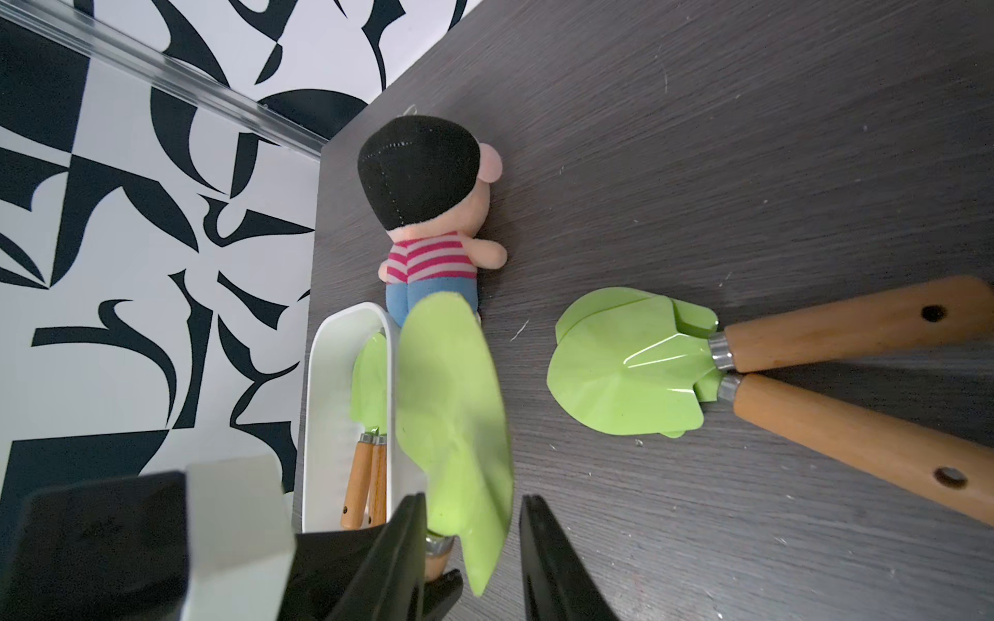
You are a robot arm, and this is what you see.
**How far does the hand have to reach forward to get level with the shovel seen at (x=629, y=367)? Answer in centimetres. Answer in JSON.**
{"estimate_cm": 11.1}

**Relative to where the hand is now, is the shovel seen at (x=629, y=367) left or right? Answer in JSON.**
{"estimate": "right"}

